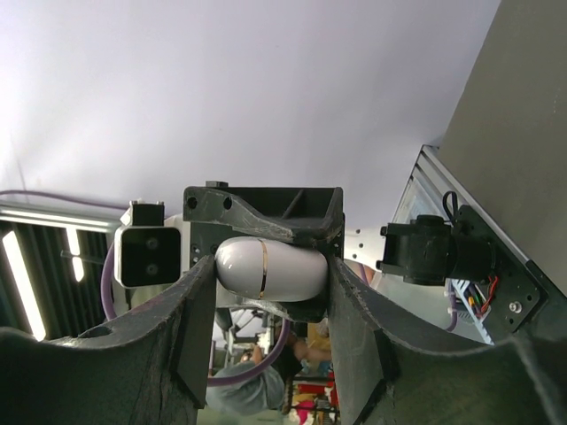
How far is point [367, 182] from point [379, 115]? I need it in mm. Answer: 152mm
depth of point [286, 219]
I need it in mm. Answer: 176mm
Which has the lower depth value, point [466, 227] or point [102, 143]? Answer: point [466, 227]
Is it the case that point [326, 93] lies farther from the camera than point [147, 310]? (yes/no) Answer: yes
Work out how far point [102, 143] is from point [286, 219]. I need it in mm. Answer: 657mm
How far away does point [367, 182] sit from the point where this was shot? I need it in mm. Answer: 768mm
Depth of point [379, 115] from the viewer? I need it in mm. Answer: 682mm
